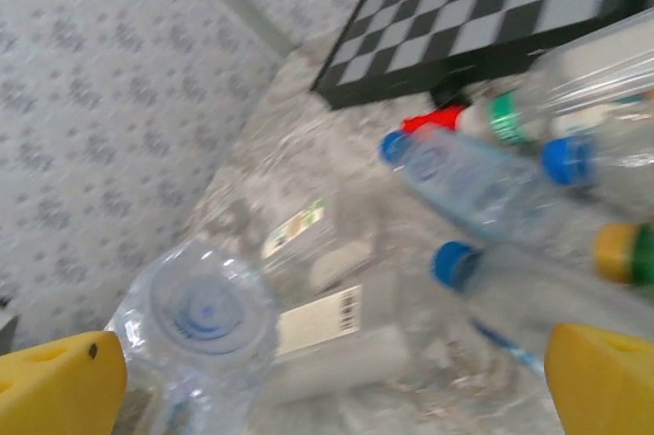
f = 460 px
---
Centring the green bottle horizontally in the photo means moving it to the left.
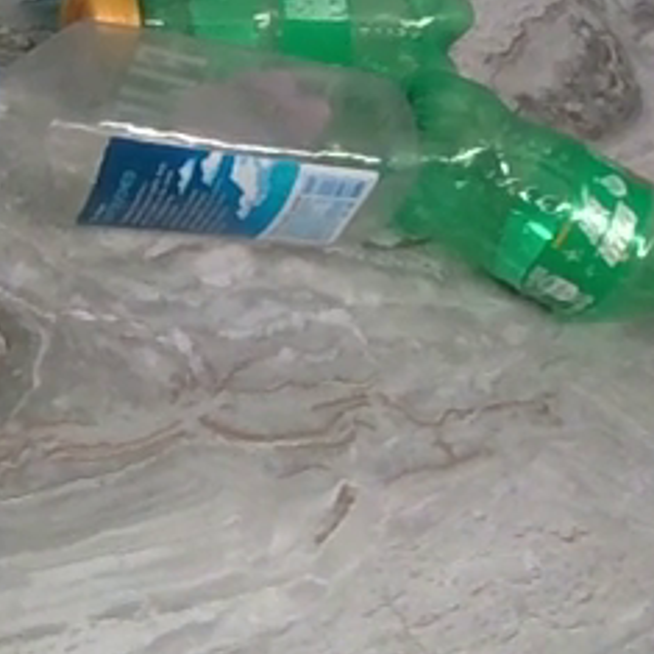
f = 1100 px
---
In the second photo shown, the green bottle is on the right.
